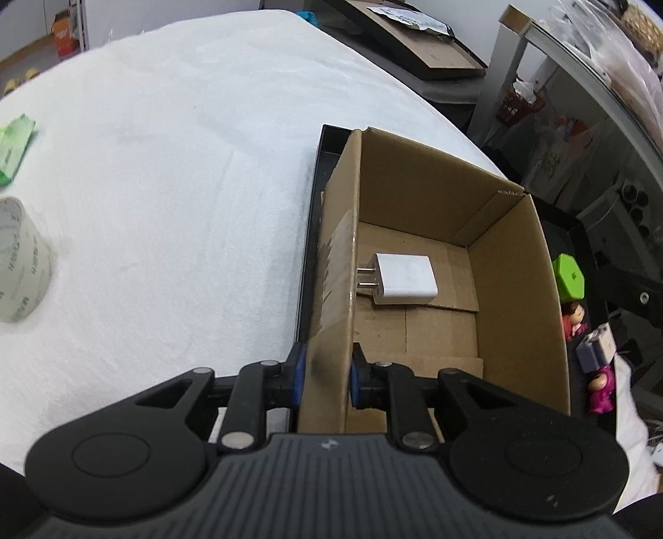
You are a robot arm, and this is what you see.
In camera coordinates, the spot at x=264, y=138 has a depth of 11.1 in.
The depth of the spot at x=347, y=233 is 5.9 in.
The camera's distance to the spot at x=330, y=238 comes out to 6.9 in.
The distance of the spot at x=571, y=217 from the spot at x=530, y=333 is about 11.6 in.
